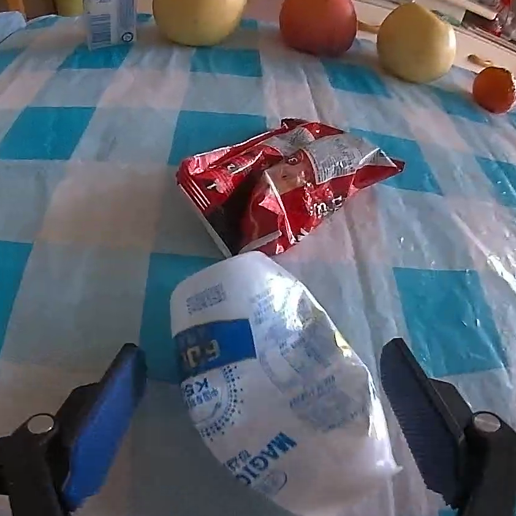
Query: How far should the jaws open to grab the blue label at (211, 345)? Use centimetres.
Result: 1.4 cm
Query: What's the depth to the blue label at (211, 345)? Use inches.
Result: Looks like 4.3 in.
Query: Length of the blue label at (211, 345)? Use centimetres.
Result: It's 2.4 cm long.
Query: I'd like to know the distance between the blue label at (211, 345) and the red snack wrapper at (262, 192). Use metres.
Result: Looks like 0.069 m.
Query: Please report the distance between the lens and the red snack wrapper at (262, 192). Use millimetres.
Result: About 153 mm.
